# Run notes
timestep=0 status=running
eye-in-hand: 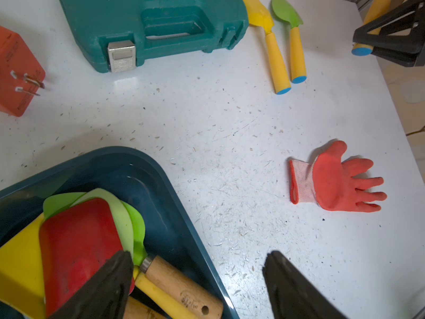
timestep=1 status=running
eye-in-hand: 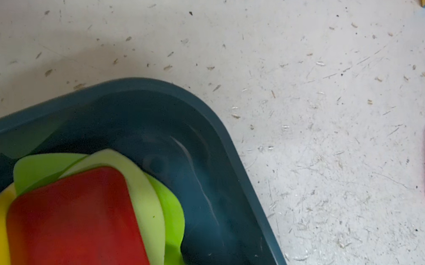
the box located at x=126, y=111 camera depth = 18 centimeters
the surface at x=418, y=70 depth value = 26 centimeters
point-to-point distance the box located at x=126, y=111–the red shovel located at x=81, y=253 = 8 centimeters
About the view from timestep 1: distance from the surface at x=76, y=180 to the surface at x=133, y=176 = 3 centimeters
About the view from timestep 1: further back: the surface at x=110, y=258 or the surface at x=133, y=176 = The surface at x=133, y=176
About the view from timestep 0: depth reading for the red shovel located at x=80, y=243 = 15 centimeters
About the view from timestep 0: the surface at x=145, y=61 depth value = 25 centimeters
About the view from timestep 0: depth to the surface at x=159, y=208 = 22 centimeters
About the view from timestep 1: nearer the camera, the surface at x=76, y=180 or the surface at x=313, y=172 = The surface at x=76, y=180
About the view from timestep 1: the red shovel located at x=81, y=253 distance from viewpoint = 15 centimeters
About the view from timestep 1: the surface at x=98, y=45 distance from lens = 21 centimeters
